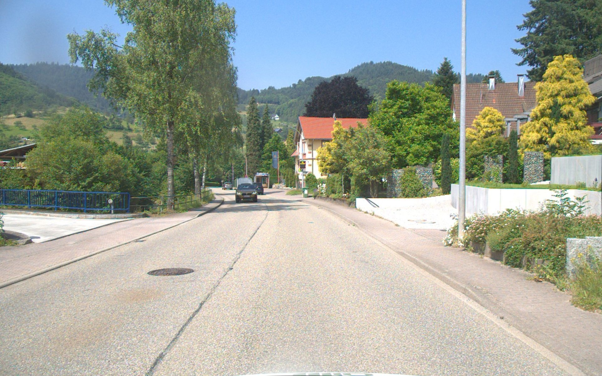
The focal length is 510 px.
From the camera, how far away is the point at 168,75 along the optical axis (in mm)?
26051

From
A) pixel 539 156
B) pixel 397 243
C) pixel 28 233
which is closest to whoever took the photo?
pixel 397 243

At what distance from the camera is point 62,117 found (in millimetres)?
40503

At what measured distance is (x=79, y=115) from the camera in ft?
133

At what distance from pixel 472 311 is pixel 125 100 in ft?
75.8

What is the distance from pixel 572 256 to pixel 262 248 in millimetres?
6898

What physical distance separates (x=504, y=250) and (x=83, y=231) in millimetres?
14100

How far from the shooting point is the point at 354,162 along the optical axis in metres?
29.6

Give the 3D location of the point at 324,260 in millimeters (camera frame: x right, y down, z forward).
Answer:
(389, 1485, 10398)

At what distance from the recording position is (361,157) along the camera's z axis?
30.0 m

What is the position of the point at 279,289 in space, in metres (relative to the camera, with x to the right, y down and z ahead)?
(-0.38, 1.48, 7.46)

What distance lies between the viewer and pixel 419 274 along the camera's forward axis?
9027mm

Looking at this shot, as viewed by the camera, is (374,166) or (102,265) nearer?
(102,265)

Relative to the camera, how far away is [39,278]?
8.83 meters

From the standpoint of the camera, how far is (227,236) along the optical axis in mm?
15205

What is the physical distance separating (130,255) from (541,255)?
853 cm

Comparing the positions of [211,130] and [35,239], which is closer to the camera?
[35,239]

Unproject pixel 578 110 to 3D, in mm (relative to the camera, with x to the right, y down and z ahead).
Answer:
(15642, -4078, 29039)

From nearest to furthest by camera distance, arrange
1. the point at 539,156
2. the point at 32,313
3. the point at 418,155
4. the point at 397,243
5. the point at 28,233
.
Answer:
the point at 32,313
the point at 397,243
the point at 28,233
the point at 539,156
the point at 418,155

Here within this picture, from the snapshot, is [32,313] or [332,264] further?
[332,264]

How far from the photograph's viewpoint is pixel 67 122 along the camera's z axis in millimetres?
40333

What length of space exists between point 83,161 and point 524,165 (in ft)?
93.3

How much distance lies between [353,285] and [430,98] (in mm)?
34760
